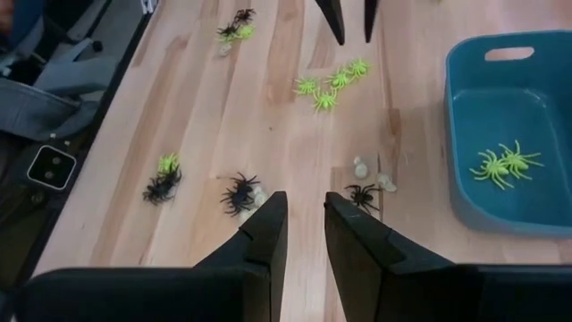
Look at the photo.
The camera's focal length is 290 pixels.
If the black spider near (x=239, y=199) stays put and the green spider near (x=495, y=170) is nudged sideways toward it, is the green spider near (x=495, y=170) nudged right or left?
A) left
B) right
A
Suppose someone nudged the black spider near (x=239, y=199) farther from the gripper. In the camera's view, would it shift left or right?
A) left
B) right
A
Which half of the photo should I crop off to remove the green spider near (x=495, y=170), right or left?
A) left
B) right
B
